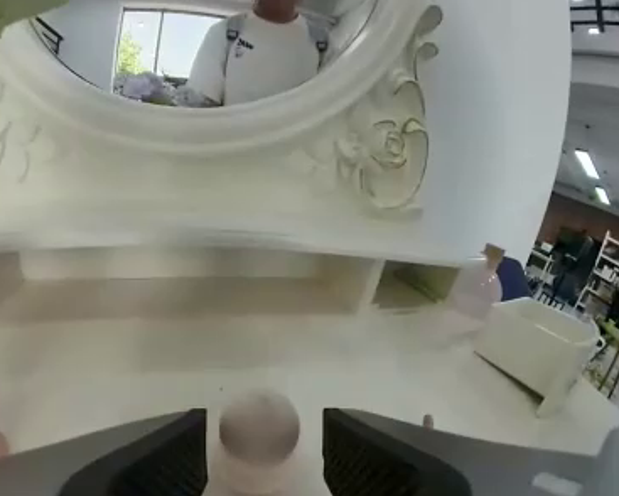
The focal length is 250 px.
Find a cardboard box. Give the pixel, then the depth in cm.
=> Cardboard box not visible.
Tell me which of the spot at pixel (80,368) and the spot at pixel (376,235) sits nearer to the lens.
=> The spot at pixel (80,368).
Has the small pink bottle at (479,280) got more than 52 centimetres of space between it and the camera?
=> Nope.
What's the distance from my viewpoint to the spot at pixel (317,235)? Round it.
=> 21 centimetres.
